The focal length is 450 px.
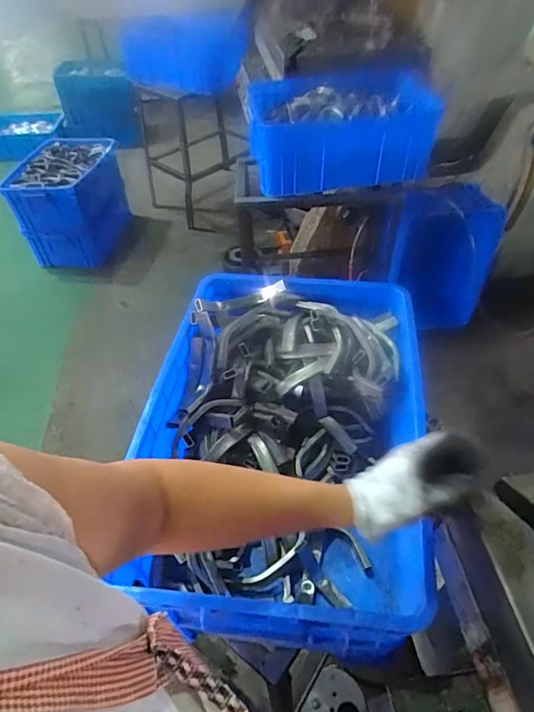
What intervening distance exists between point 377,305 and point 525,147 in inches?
47.93

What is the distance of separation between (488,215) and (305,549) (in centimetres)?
136.4

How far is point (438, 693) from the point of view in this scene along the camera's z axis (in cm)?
45.0

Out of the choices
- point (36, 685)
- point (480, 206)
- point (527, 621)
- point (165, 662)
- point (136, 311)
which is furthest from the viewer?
point (136, 311)

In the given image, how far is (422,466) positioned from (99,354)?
6.167 feet

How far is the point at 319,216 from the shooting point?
67.69 inches

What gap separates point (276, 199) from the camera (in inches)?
53.31

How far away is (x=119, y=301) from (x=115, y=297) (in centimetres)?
2.9

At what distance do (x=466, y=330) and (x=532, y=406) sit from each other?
0.357m

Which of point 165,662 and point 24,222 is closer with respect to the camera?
point 165,662

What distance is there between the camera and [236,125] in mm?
2492

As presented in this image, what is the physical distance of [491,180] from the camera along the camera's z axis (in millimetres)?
1641

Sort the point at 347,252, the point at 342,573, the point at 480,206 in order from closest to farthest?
the point at 342,573 < the point at 480,206 < the point at 347,252

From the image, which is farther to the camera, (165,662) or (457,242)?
(457,242)

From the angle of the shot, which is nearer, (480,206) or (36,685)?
(36,685)

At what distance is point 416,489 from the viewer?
0.393 meters

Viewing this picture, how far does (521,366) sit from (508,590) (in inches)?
57.37

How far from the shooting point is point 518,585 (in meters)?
0.383

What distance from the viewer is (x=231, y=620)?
1.451 feet

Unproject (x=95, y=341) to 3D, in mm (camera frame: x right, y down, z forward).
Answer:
(-787, -67, 2082)

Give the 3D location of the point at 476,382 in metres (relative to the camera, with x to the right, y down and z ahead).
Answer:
(0.783, 0.098, 1.696)

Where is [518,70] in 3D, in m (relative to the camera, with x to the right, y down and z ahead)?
(0.796, -0.903, 1.437)

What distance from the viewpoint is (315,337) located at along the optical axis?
2.355 ft
